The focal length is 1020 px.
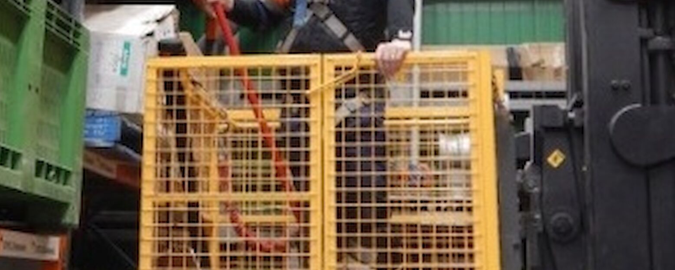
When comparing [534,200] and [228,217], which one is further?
[534,200]

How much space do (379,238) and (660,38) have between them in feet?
4.35

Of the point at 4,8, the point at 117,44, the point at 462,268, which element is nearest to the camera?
the point at 462,268

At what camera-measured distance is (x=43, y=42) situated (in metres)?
4.19

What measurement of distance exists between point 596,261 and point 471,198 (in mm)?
634

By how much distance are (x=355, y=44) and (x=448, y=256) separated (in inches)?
43.2

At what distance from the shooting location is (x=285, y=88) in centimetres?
350

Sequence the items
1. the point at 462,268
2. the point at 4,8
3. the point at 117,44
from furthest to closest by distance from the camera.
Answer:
the point at 117,44, the point at 4,8, the point at 462,268

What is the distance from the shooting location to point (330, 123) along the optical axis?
3.37 metres

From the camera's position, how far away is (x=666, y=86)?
3748 mm

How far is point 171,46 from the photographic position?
4451mm

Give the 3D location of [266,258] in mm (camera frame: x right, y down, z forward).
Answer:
(-237, 412, 3391)

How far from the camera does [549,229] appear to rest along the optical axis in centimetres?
392

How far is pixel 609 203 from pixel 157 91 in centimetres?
165

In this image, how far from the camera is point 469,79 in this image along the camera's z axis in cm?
335

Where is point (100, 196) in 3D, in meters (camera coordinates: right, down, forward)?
(-1.69, 0.44, 7.23)

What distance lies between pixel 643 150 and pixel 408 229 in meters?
0.94

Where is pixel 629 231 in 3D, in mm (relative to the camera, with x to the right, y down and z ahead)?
(1039, 343, 3636)

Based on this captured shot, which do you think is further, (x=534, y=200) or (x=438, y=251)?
(x=534, y=200)

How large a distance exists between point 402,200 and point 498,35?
639 cm

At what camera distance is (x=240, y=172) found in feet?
11.4

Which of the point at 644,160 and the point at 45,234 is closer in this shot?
the point at 644,160

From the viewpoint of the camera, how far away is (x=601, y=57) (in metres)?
3.78
